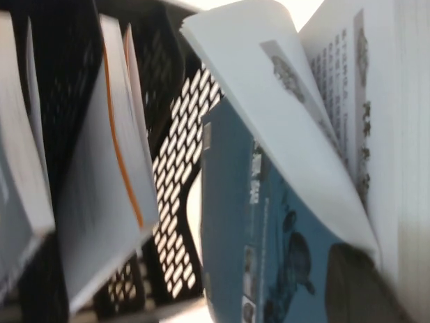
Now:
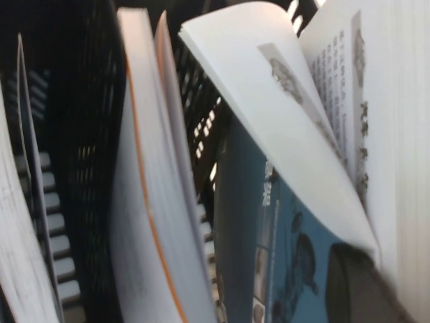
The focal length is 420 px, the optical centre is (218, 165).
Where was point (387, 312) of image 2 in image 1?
on the gripper
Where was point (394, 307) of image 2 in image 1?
on the gripper
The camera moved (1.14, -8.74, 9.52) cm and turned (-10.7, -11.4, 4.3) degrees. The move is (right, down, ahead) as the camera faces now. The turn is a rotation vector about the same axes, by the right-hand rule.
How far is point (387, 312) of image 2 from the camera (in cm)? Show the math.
In image 1: it moves with the camera, so can't triangulate
Estimated depth ~ 7.7 cm
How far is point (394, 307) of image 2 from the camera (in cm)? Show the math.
In image 1: it moves with the camera, so can't triangulate
Estimated depth ~ 7.9 cm
